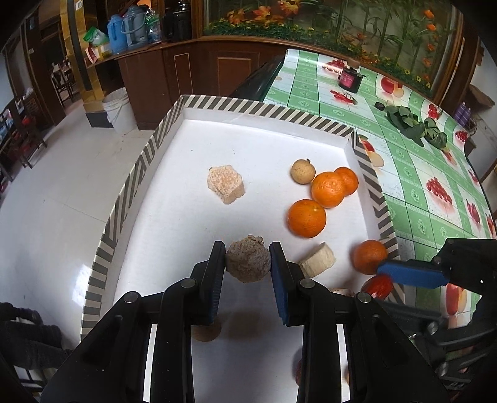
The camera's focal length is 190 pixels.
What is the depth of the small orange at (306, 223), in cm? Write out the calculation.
True size: about 3.0 cm
Opposite edges: (306, 199), (306, 237)
Apparent size = 237 - 199 = 38 px
Distance from the camera = focal length * true size / apparent size = 190 * 3.0 / 38 = 15.0 cm
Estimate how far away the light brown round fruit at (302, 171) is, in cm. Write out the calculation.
True size: about 2.4 cm
Opposite edges: (290, 172), (315, 171)
Apparent size = sqrt((315 - 290)^2 + (172 - 171)^2) = 25 px
Distance from the camera = focal length * true size / apparent size = 190 * 2.4 / 25 = 18.2 cm
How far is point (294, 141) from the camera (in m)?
0.221
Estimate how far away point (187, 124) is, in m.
0.215
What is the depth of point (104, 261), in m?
0.096
